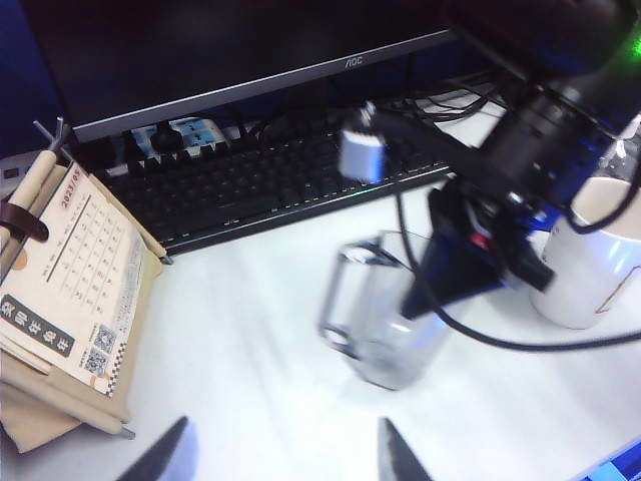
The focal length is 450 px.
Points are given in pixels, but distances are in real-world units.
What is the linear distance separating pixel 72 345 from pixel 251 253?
207mm

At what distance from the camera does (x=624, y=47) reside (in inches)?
8.20

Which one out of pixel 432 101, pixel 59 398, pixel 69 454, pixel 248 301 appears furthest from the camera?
pixel 432 101

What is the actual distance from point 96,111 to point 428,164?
0.368 m

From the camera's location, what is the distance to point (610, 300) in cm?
40.4

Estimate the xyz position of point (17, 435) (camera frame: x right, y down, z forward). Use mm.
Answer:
(-204, 126, 296)

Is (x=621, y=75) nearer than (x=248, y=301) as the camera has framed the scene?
Yes

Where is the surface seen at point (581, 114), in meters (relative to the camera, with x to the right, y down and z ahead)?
(0.124, -0.063, 0.225)

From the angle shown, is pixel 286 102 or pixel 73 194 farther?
pixel 286 102

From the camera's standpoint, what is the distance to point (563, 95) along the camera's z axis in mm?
224

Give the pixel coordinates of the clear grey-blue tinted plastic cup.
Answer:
[381, 321]

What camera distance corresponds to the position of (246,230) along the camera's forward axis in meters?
0.511

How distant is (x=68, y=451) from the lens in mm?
346

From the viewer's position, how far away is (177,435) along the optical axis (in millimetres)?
86

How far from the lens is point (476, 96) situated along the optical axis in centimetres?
76.5

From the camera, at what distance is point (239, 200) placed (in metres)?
0.507

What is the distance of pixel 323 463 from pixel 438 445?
9.0cm

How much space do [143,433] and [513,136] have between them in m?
0.338
